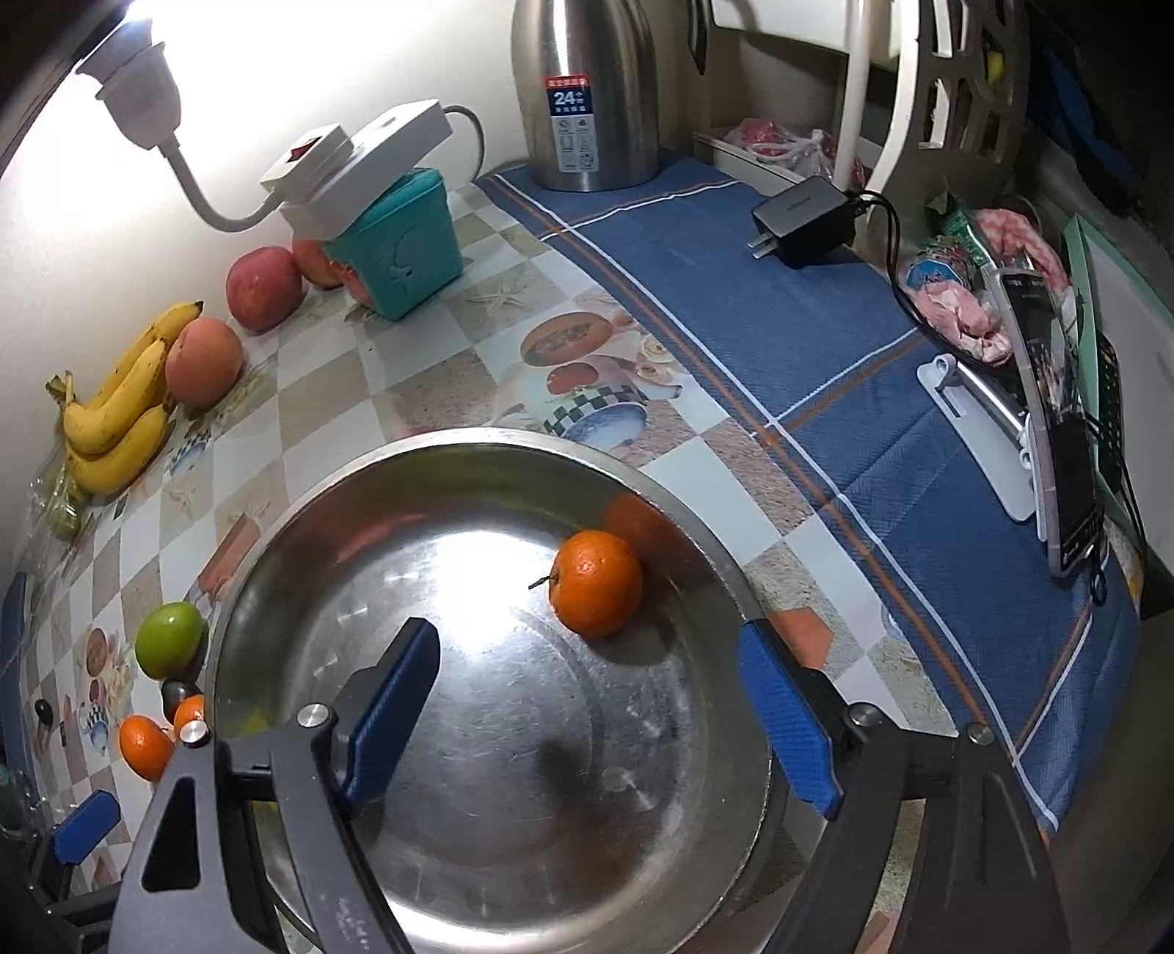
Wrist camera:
Toward the steel bowl at <577, 796>, the blue woven cloth at <813, 356> must move in the image in this vertical direction: down.
Horizontal centring requires the teal box at <397, 253> to move toward the right.
For the teal box at <397, 253> to get to the steel bowl at <577, 796>, it must be dragged across the image to the right.
The side of the image the blue woven cloth at <813, 356> must move toward to reach the small orange at <596, 577> is the left.
the teal box at <397, 253> is the destination; in depth from the camera, the small orange at <596, 577> goes farther
